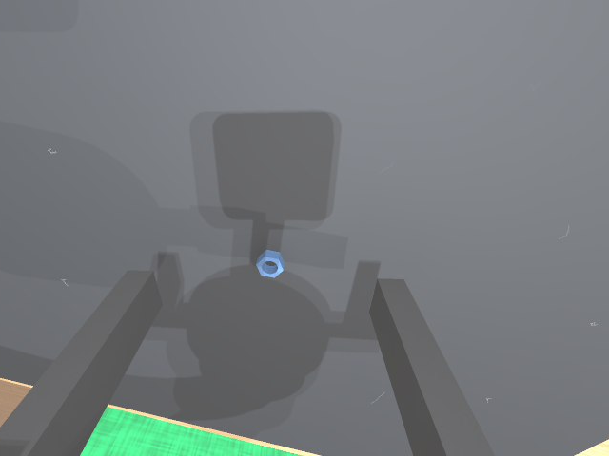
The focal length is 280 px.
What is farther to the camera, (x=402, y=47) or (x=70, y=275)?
(x=70, y=275)

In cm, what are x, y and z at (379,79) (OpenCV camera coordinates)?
(2.8, -5.7, 11.0)

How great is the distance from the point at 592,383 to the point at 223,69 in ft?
0.961

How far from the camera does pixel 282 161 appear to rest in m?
0.126

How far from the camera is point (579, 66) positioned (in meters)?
0.109

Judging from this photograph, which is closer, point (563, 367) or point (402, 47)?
point (402, 47)

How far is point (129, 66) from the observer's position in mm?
106

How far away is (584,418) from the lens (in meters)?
0.224

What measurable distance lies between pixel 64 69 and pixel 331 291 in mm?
163

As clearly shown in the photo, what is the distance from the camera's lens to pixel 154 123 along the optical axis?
0.117 meters

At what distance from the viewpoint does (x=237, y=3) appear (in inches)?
3.81

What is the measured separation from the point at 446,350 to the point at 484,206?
0.103 metres

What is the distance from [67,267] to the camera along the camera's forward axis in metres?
0.158

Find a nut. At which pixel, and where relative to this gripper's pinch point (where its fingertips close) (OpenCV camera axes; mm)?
[270,269], offset (-1, -6, 26)

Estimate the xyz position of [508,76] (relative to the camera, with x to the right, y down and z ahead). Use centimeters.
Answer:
(7.4, -5.6, 11.0)

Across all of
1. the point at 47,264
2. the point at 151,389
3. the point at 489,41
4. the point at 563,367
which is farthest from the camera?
the point at 151,389

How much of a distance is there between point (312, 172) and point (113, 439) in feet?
1.913

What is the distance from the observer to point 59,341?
0.635 ft
